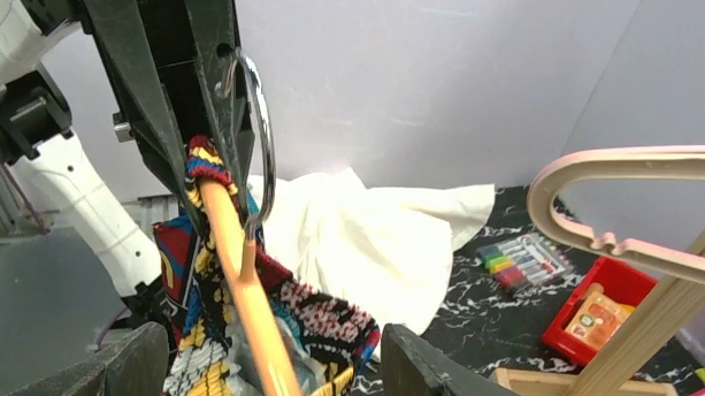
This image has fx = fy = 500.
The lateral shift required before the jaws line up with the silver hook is 2.1 cm left.
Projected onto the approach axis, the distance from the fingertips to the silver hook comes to 16.6 cm.
